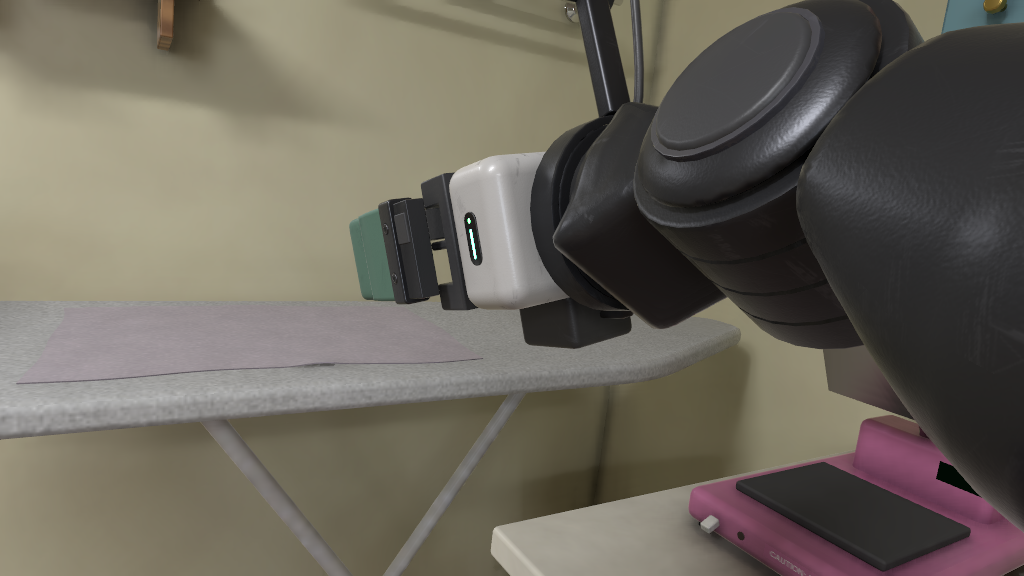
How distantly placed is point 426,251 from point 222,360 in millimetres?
448

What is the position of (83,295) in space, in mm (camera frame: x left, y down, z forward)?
(637, 11, 929)

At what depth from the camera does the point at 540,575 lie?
522 mm

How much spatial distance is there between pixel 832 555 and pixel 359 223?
49.0 cm

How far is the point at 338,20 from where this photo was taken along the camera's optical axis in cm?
103.9

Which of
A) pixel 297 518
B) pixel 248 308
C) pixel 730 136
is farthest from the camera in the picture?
pixel 248 308

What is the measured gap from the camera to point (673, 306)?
204 millimetres

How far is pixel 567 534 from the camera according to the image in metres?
0.588

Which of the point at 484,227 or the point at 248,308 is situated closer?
the point at 484,227

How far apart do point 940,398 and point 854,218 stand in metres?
0.031

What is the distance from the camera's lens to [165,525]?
3.442 feet

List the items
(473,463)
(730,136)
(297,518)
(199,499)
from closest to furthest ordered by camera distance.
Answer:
1. (730,136)
2. (297,518)
3. (473,463)
4. (199,499)

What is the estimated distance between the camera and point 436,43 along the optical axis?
3.712 ft

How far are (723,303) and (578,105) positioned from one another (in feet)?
1.657

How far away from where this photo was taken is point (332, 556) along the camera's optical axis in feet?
2.554

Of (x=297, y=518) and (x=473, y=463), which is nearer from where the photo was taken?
(x=297, y=518)

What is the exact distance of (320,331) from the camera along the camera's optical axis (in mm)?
754

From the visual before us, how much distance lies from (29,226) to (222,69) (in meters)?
0.353

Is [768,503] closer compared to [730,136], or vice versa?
[730,136]

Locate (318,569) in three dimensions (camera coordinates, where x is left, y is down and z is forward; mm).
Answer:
(374, 545, 1208)

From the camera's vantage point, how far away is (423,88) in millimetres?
1135

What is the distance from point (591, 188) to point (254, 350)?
0.551m

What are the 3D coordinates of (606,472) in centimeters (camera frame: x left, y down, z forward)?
(-23.0, 44.9, 151.9)
